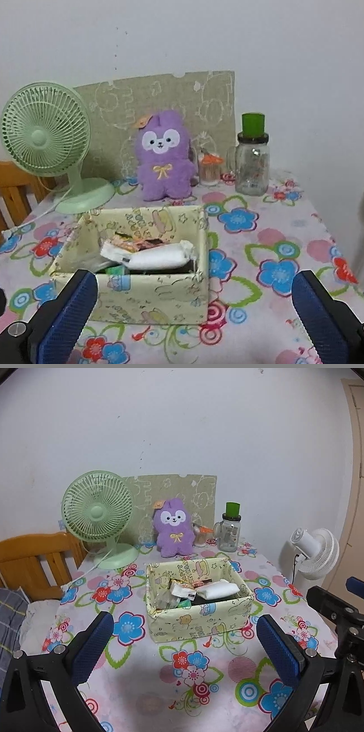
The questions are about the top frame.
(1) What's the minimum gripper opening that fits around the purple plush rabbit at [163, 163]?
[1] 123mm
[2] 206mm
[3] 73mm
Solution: 1
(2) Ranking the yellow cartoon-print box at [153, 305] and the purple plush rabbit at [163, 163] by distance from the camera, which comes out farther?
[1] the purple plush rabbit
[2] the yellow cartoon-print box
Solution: 1
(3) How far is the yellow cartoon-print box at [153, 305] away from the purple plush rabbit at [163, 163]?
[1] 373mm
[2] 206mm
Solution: 1
